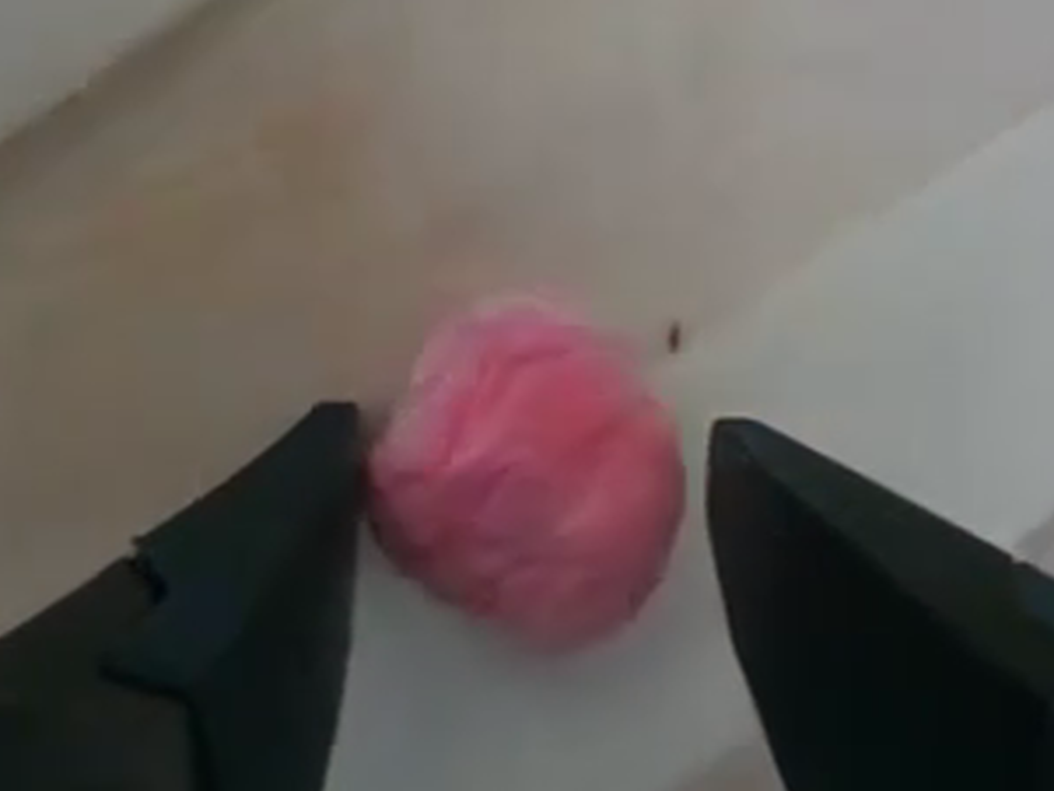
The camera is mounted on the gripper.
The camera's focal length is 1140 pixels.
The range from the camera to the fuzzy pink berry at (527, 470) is 8.9 cm.
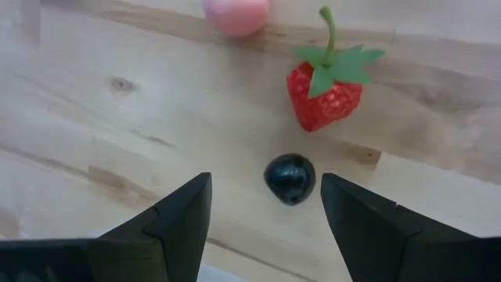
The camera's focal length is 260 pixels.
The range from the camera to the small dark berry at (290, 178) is 12.5 cm.
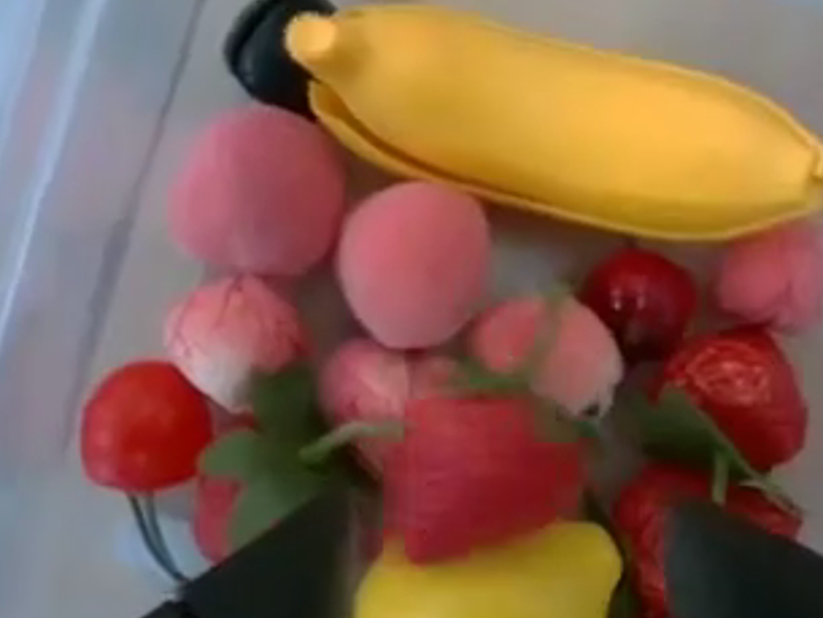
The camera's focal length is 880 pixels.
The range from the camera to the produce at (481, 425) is 14.2 cm.
